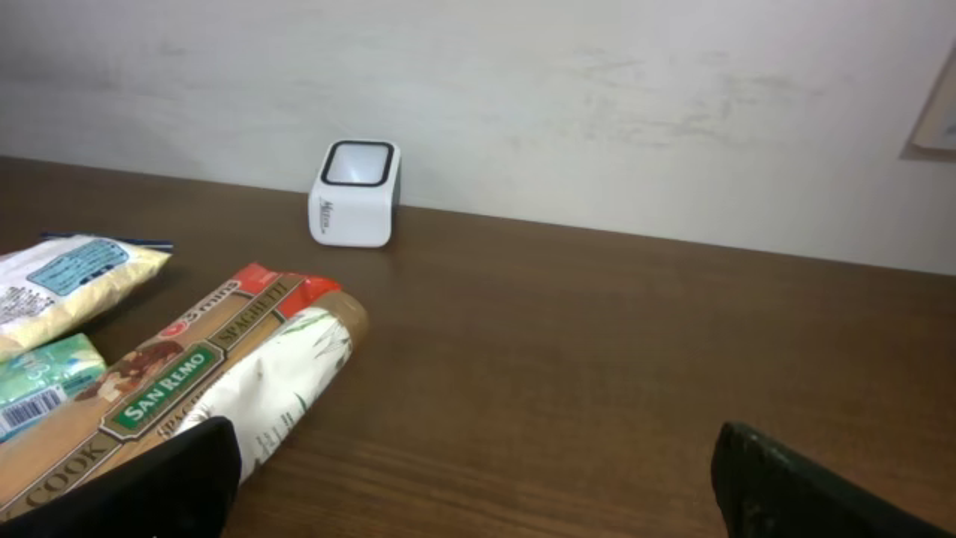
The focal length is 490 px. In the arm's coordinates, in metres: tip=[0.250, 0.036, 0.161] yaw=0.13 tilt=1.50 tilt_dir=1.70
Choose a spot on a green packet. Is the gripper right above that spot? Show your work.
Green packet: at (54, 371)
Going straight down, the gripper lands: below the image
Offset right in the image ≈ -0.254 m
Offset up in the image ≈ 0.161 m
Image right, in the arm's axes = (cos(yaw), sin(yaw)) = (cos(0.13), sin(0.13)) = (0.992, 0.130)
Image up, in the arm's axes = (-sin(yaw), cos(yaw)) = (-0.130, 0.992)
Move = offset right × image right + offset up × image up = -0.254 × (0.992, 0.130) + 0.161 × (-0.130, 0.992) = (-0.273, 0.127) m
Target = tip + move = (0.250, 0.036) + (-0.273, 0.127) = (-0.023, 0.163) m
Length of the move = √((-0.273)² + 0.127²) = 0.301 m
Lined up (within 0.02 m)? 0.301 ≥ 0.02, so no
